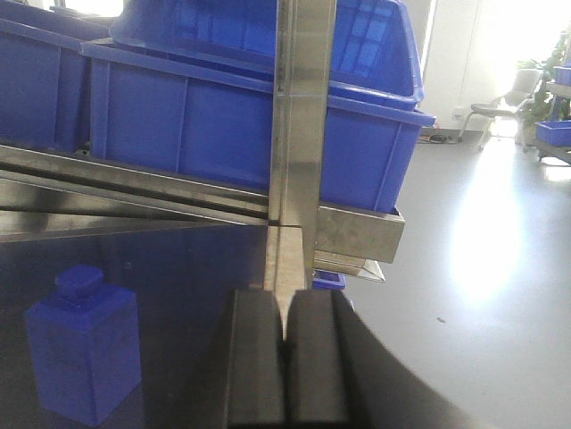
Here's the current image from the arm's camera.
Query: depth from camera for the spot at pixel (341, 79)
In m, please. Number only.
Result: 0.90
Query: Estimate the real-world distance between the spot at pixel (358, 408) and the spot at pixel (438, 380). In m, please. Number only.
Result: 1.34
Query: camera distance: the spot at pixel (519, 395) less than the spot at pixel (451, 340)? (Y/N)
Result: Y.
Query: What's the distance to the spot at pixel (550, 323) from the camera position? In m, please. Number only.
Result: 1.52
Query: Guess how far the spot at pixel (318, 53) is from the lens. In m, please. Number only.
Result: 0.49
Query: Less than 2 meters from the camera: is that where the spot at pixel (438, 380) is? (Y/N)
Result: Y.
